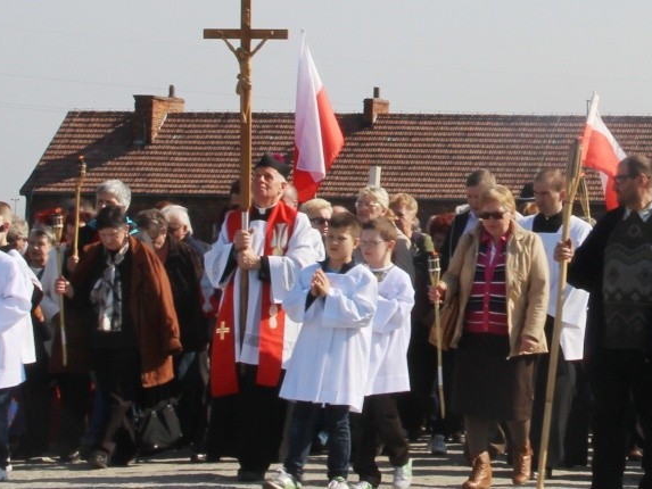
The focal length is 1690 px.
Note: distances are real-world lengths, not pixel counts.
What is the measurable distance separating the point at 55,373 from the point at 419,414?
3042 millimetres

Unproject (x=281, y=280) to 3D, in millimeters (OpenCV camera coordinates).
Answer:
(-285, 230, 10869)

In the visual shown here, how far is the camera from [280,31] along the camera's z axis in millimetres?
10923

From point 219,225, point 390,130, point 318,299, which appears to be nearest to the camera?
point 318,299

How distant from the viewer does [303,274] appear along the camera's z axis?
1013 centimetres

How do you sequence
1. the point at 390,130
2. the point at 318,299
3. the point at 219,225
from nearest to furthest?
the point at 318,299 → the point at 219,225 → the point at 390,130

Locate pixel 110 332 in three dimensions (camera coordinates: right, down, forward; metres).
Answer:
(-1.49, 0.61, 11.76)

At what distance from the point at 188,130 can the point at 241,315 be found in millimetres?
40336

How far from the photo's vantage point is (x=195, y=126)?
5077cm

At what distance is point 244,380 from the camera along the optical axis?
11.0 m

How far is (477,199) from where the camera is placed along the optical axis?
463 inches

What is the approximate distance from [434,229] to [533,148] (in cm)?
3269

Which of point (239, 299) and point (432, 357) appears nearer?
point (239, 299)

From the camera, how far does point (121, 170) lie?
50871 millimetres

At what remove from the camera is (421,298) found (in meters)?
13.0

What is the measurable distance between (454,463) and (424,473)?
75 cm

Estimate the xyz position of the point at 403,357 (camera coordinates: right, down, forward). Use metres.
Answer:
(0.49, 0.71, 10.67)

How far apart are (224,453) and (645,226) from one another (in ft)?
11.3

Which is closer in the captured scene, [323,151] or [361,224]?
[361,224]

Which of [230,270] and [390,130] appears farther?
[390,130]

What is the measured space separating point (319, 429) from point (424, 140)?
36282 millimetres

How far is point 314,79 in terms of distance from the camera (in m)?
14.3

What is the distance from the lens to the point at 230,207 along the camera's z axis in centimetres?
1238
